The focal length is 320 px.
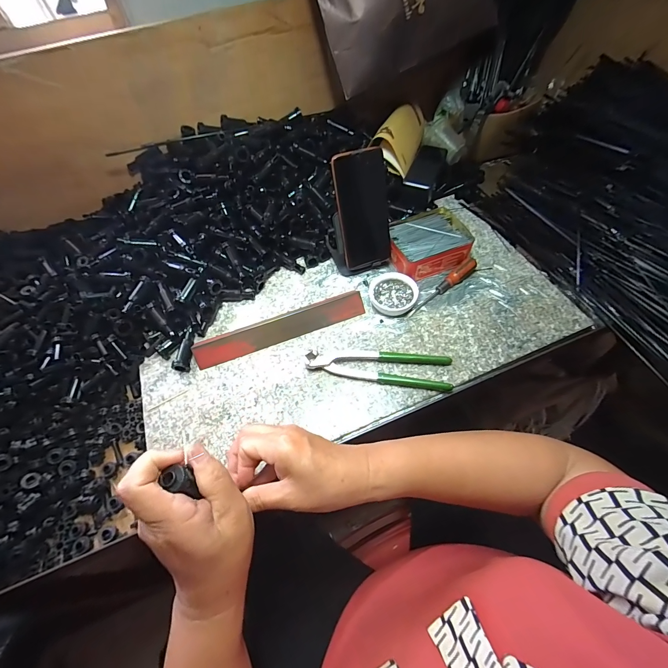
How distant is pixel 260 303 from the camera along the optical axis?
1.765 feet

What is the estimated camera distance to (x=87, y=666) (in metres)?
0.93

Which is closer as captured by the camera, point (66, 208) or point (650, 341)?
point (650, 341)

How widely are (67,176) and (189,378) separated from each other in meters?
0.49

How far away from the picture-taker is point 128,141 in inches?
23.42

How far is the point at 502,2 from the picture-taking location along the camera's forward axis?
652mm

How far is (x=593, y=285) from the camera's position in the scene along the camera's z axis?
509 mm

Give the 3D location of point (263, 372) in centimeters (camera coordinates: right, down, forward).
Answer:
(-10.1, 5.5, 46.7)

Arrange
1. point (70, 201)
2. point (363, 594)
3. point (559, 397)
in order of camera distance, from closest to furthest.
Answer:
point (363, 594) → point (70, 201) → point (559, 397)

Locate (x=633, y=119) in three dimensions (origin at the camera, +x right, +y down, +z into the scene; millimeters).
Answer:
(489, -349, 528)

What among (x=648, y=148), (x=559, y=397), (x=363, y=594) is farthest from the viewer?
(x=559, y=397)

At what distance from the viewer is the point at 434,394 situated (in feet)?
1.43

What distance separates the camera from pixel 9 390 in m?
0.43

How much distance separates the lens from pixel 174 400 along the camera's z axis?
45.3cm

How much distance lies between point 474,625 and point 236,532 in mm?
181

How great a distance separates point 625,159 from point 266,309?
0.63m

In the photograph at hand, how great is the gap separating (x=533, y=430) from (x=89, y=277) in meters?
1.06

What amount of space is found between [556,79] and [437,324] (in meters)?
0.66

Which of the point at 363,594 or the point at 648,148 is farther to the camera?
the point at 648,148

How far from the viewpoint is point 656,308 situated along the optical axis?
465mm

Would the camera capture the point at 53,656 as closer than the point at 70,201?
No

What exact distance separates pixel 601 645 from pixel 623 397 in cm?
117.8

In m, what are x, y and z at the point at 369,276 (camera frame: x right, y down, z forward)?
(0.061, -0.098, 0.551)
